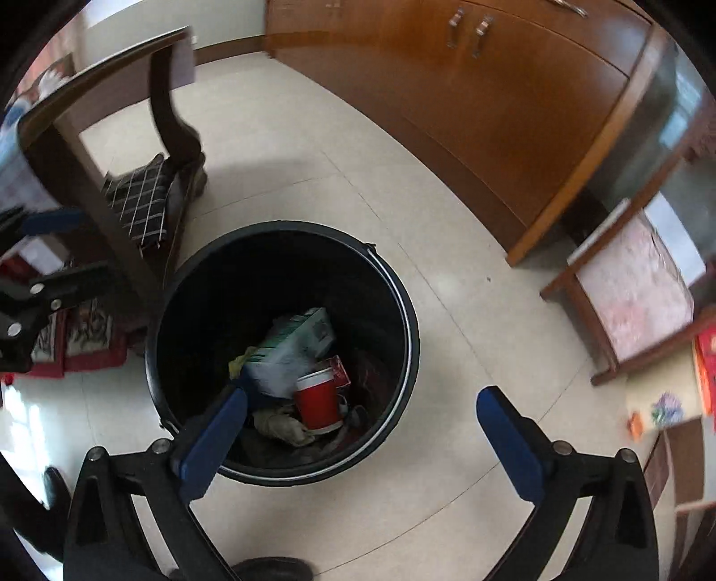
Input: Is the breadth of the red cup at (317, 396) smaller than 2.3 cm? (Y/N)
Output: N
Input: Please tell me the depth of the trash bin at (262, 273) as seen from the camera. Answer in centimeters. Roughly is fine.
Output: About 31 cm
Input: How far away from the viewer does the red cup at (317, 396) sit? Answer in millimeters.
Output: About 337 mm
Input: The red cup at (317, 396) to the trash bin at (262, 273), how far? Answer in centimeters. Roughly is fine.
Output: About 17 cm
